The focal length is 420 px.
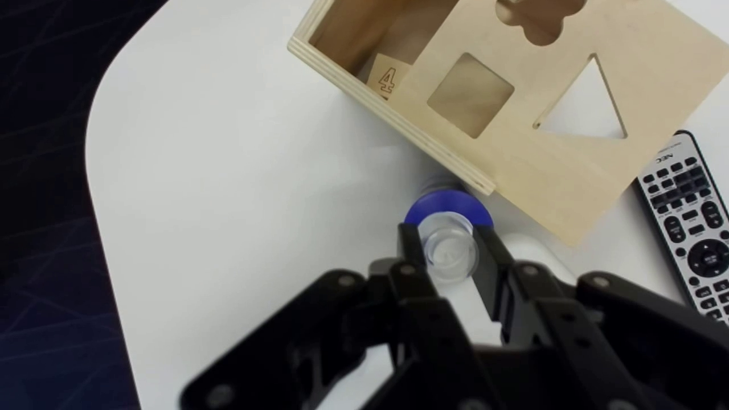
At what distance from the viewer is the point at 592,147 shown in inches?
9.09

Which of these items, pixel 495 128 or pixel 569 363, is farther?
pixel 495 128

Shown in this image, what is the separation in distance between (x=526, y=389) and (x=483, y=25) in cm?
20.2

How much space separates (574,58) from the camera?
0.23 m

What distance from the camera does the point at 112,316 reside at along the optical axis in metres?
1.26

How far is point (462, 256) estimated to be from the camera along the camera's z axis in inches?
7.29

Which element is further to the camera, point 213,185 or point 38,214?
point 38,214

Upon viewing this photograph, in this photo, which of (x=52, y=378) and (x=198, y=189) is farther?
(x=52, y=378)

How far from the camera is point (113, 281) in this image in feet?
1.39

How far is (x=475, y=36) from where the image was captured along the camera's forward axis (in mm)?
230

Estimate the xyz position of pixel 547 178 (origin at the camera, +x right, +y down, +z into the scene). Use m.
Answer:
(0.101, -0.016, 0.236)

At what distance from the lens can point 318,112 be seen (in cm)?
38.1

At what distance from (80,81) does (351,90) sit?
130.1cm

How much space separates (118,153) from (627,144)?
425 mm

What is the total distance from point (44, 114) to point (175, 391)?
1.19m

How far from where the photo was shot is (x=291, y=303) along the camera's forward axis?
0.361 ft

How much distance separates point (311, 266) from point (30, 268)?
52.38 inches

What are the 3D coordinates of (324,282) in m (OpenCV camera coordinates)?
(-0.012, 0.022, 0.119)

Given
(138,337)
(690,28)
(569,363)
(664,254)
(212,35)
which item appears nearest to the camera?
(569,363)

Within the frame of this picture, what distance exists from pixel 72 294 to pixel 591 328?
152.9cm

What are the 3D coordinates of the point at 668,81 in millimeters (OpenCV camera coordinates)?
(160, -67, 222)

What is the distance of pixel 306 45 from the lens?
0.748 feet

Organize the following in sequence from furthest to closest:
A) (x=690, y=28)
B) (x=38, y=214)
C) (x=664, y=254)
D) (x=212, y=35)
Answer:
(x=38, y=214) > (x=212, y=35) > (x=664, y=254) > (x=690, y=28)
